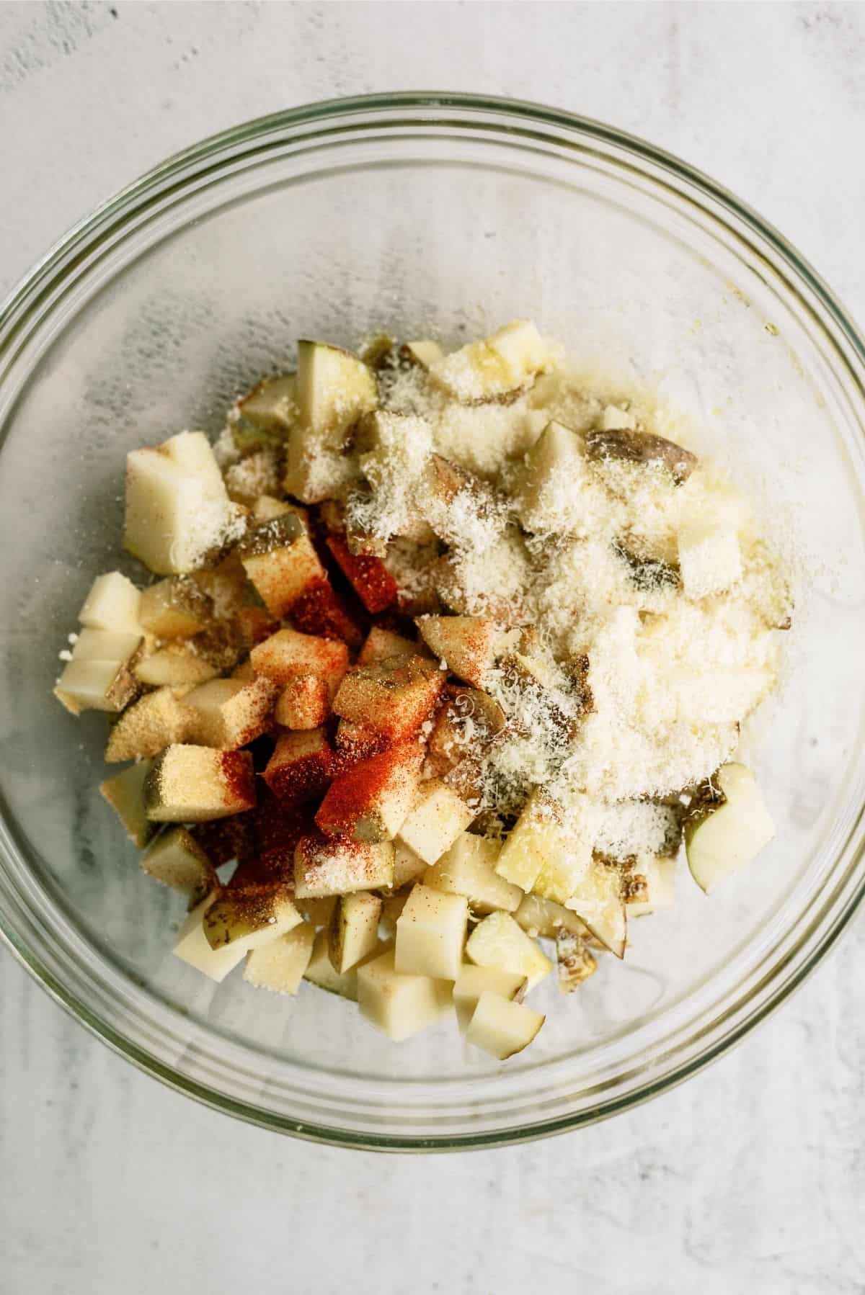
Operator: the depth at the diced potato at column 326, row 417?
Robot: Approx. 305 mm
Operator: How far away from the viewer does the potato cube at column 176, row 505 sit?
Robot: Approx. 302 mm
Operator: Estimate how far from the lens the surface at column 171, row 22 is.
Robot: Approx. 335 mm
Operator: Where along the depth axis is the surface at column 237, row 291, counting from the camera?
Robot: Approx. 330 mm
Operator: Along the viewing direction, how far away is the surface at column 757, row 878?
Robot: Approx. 328 mm
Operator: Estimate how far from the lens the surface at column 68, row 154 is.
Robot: Approx. 336 mm
